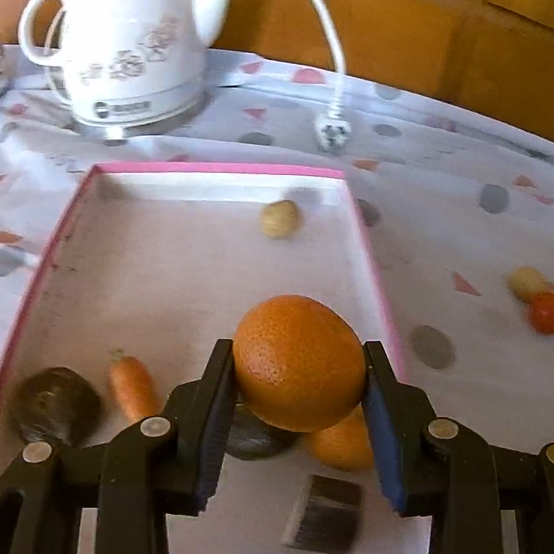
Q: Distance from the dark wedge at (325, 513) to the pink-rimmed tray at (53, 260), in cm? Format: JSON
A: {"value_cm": 19}
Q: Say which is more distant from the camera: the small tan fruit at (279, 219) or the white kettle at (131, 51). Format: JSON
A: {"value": "white kettle"}
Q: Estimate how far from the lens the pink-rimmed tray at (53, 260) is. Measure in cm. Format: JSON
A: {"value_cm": 20}
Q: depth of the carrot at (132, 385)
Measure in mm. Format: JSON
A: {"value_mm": 161}
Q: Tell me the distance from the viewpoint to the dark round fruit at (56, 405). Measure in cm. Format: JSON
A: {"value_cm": 14}
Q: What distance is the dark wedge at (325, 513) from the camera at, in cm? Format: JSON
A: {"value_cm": 12}
